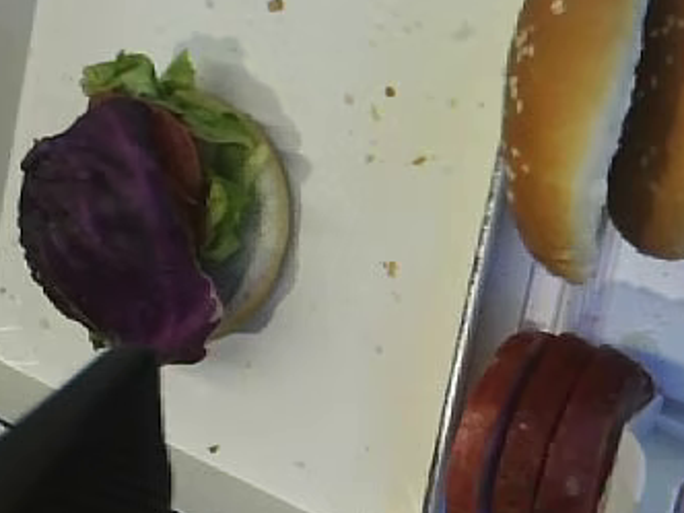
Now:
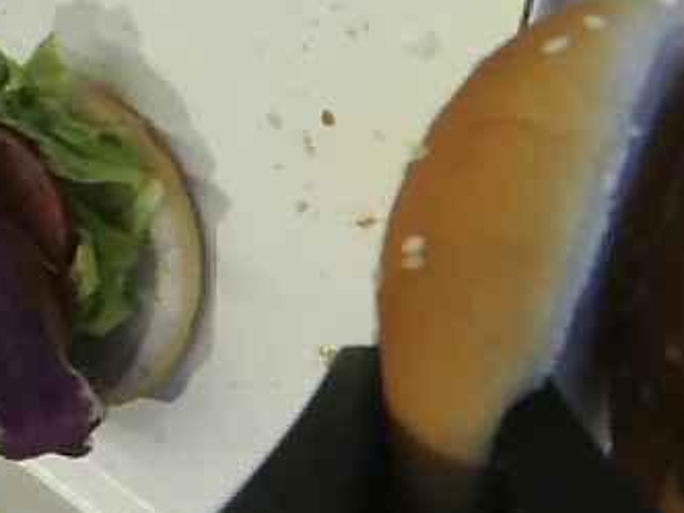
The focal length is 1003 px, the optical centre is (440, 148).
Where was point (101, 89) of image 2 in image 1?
[213, 95]
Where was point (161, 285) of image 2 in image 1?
[263, 224]
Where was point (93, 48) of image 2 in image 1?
[206, 68]
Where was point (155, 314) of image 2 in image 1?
[257, 247]
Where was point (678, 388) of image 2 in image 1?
[647, 103]
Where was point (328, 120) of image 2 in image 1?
[390, 93]
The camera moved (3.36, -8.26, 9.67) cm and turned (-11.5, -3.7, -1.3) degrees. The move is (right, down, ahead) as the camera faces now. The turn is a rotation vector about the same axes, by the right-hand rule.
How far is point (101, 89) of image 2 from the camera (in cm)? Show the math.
Same point in image 1: (213, 95)
Lens distortion: small
Without the rotation = (213, 95) rotated by (11.5, 3.7, 1.3) degrees = (278, -114)
Shift in y = -114 - 89 = -203 px
Pixels from centre = -114 - 148 = -262 px
Depth = (focal length * move down - pixels from centre * move ahead) / shift = (1003 * (-8.26) - (-262) * 9.67) / (-203) = (-8284.78 - (-2533.54)) / (-203) = -5751.24 / (-203) = 28.3 cm
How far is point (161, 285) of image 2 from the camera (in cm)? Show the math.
Same point in image 1: (263, 224)
Lens distortion: small
Without the rotation = (263, 224) rotated by (11.5, 3.7, 1.3) degrees = (329, 19)
Shift in y = 19 - 285 = -266 px
Pixels from centre = 19 - 148 = -129 px
Depth = (focal length * move down - pixels from centre * move ahead) / shift = (1003 * (-8.26) - (-129) * 9.67) / (-266) = (-8284.78 - (-1247.43)) / (-266) = -7037.35 / (-266) = 26.5 cm
